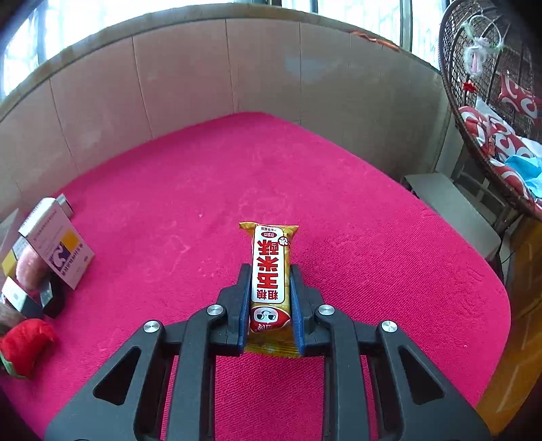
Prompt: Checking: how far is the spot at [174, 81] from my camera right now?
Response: ~32.7 cm

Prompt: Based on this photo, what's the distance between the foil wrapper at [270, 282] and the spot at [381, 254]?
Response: ~11.3 cm

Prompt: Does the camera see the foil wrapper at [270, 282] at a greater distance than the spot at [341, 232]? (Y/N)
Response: N

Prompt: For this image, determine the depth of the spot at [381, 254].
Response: ~15.9 cm

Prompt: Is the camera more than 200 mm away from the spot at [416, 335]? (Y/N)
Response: N

